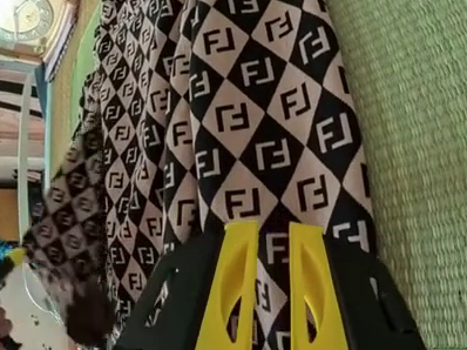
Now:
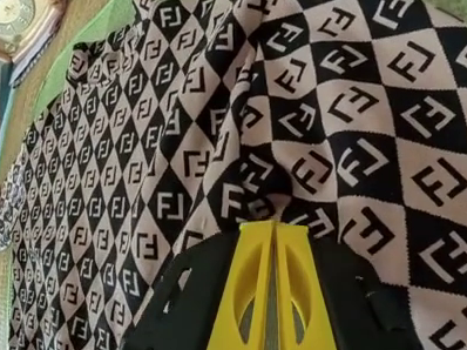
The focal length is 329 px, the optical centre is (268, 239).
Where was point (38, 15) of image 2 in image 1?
[56, 14]
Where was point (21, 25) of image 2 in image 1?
[44, 27]
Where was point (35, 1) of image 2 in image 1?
[51, 3]
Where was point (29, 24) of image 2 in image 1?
[51, 24]
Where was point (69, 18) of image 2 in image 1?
[84, 6]
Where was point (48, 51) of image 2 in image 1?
[73, 38]
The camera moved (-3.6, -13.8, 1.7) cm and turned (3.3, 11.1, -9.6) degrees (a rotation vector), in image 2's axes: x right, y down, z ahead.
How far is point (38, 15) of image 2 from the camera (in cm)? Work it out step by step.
Same point in image 1: (56, 14)
Lens distortion: too large to triangulate
Depth by eye ≈ 59.2 cm
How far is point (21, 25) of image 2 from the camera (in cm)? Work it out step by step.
Same point in image 1: (44, 27)
Lens distortion: too large to triangulate
Depth by eye ≈ 61.1 cm
